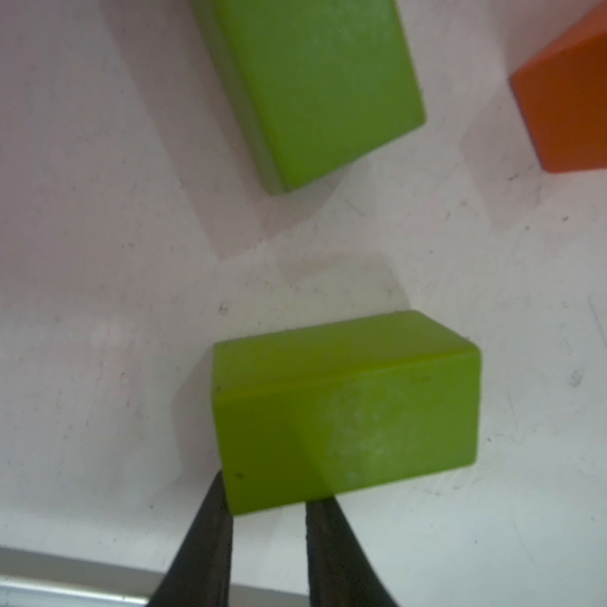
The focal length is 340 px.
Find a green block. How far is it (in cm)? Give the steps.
Location: (346, 405)
Edge pixels: (216, 430), (479, 386)
Size in the image = sqrt((479 - 216)^2 + (430 - 386)^2) = 267 px
Physical size: about 6.0 cm
Depth = focal length * physical size / size in the image = 340 * 6.0 / 267 = 7.6 cm
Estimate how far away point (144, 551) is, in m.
0.111
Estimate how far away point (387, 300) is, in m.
0.100
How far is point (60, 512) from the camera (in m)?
0.104
